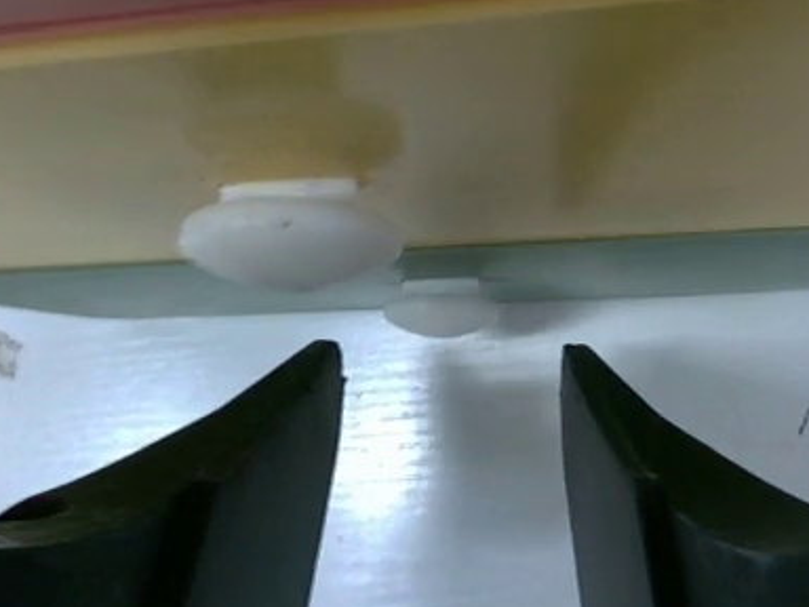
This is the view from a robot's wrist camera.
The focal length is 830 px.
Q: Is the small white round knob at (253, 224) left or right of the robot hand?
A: left
